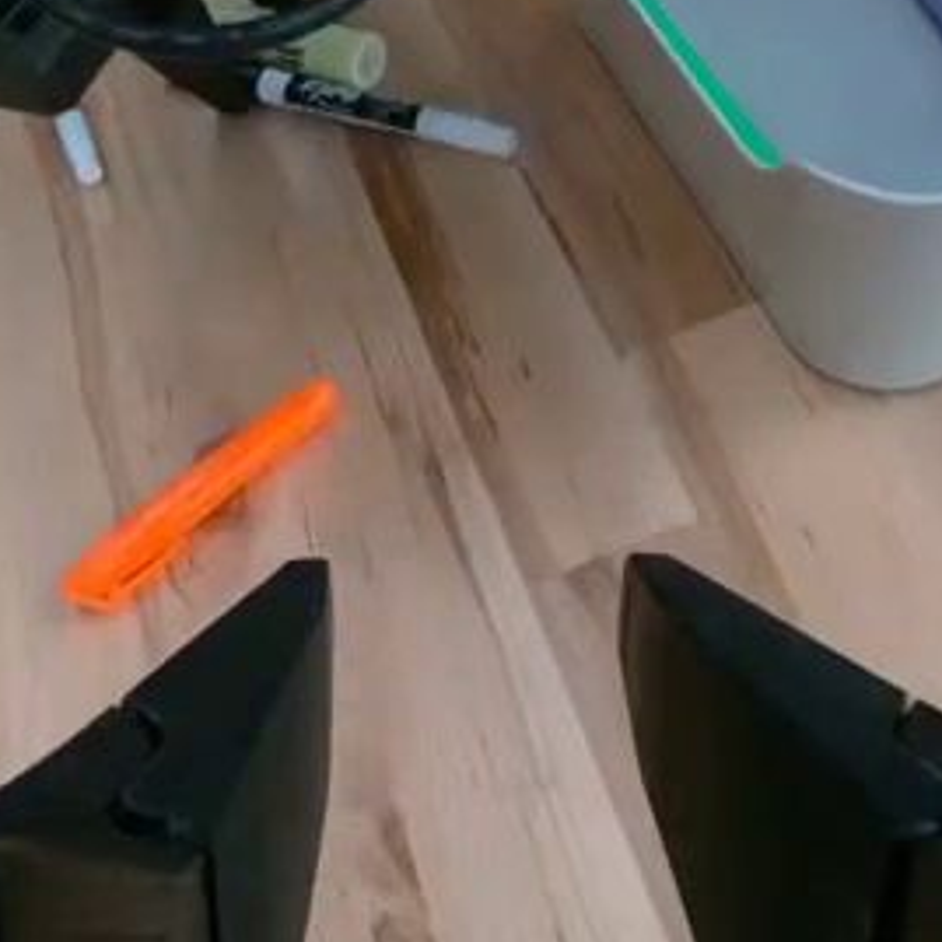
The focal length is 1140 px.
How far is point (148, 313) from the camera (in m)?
0.343
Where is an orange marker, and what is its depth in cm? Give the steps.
Pixel: (131, 558)
Edges: (78, 603), (327, 383)
Size in pixels = √((327 - 78)² + (603 - 383)²) = 332 px
Physical size ≈ 8.6 cm
Depth = focal length × physical size / size in pixels = 1140 × 8.6 / 332 = 29.5 cm
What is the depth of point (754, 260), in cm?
27.6
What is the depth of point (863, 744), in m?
0.067
